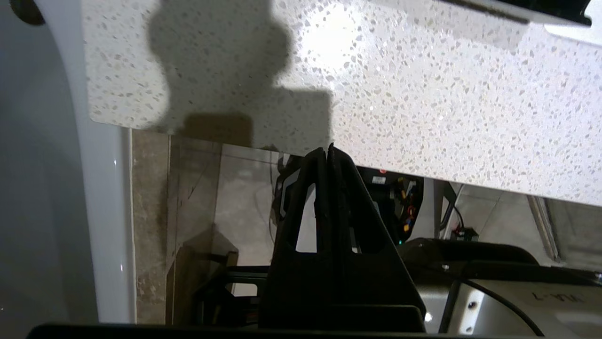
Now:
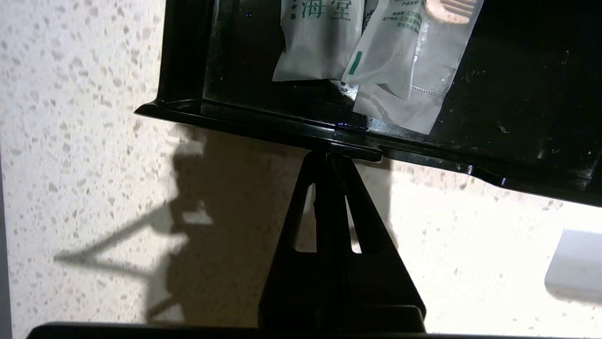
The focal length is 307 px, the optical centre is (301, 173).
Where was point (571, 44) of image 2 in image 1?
out of view
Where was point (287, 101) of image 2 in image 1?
out of view
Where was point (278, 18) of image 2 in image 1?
out of view
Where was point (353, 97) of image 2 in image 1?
out of view
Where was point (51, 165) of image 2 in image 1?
out of view
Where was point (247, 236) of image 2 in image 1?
out of view
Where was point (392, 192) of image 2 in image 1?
out of view
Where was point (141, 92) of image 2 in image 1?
out of view
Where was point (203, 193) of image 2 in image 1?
out of view
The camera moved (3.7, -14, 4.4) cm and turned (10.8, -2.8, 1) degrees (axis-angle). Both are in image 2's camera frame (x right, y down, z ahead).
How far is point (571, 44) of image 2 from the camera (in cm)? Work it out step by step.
In image 1: out of view, so can't triangulate
Depth ≈ 14.3 cm
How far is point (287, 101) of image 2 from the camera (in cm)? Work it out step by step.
In image 1: out of view, so can't triangulate
Depth ≈ 15.2 cm
